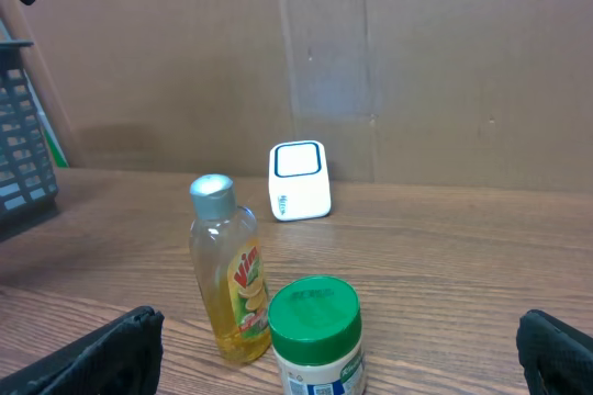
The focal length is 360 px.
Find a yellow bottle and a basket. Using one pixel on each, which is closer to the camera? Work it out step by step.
Yellow bottle: pixel (225, 250), depth ≈ 26.8 cm
Basket: pixel (28, 180), depth ≈ 56.5 cm
Depths: 26.8 < 56.5
Answer: yellow bottle
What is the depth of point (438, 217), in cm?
52.1
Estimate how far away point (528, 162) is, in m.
0.565
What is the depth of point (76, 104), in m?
0.813
